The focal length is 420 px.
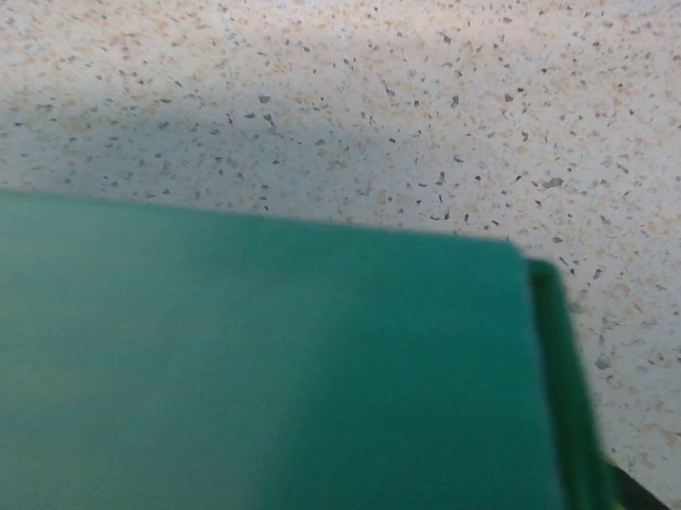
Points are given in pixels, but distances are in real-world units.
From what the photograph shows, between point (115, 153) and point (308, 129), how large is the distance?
7.0 centimetres

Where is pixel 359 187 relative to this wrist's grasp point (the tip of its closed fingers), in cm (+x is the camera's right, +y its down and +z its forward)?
(0.4, -5.9, 5.0)

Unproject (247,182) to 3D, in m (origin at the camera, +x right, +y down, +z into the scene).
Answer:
(-0.033, -0.027, 0.144)

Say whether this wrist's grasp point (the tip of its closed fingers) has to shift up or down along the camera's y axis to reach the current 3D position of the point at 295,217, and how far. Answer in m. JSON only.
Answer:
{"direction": "up", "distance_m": 0.049}

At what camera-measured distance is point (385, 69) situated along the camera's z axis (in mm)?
162

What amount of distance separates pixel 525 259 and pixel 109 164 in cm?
14.6

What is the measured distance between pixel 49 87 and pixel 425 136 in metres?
0.146

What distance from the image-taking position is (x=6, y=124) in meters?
0.154

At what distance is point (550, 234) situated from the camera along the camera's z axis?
0.445ft

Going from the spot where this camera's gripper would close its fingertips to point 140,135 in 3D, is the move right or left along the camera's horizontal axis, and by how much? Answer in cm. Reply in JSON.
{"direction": "left", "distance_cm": 7.5}

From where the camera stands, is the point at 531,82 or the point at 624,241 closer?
the point at 624,241

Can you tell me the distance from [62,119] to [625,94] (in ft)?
0.698

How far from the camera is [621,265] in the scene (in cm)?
13.1

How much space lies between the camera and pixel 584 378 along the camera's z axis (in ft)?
0.390

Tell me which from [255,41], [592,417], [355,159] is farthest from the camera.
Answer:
[255,41]

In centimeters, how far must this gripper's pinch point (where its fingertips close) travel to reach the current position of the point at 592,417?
7.2

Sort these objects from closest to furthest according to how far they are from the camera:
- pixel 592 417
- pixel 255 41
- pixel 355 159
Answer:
pixel 592 417, pixel 355 159, pixel 255 41

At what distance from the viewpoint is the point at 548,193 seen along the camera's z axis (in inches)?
5.55

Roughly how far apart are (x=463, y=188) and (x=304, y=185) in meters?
0.054

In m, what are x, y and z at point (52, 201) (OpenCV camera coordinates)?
(-0.099, -0.020, 0.141)

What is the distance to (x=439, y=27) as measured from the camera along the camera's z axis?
6.70 inches

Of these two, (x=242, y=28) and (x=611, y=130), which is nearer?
(x=611, y=130)

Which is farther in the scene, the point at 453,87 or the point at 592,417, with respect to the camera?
the point at 453,87

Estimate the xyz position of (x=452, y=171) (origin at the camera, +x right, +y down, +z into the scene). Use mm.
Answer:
(38, -31, 145)

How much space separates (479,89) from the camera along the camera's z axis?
0.158 meters

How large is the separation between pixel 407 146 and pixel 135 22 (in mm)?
127

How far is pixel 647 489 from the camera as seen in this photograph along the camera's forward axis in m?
0.109
